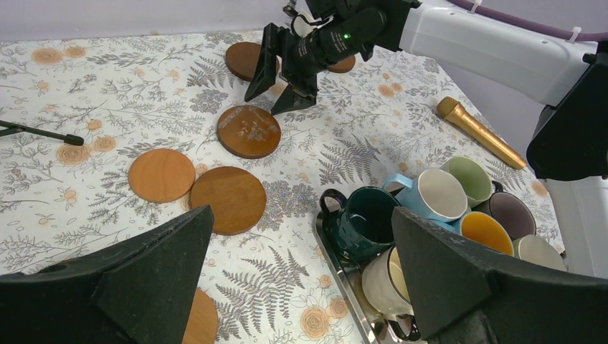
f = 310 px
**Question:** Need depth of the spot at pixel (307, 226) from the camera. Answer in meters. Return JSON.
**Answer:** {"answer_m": 0.48}

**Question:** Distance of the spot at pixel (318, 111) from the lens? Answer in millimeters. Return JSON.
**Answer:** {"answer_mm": 615}

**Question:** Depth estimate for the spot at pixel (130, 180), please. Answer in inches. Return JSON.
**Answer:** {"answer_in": 17}

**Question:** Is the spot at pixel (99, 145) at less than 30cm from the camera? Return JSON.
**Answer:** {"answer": false}

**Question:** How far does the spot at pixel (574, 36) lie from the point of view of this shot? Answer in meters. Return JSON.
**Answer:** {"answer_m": 0.30}

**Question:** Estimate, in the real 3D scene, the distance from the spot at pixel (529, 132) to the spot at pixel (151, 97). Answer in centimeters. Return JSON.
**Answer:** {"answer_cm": 81}

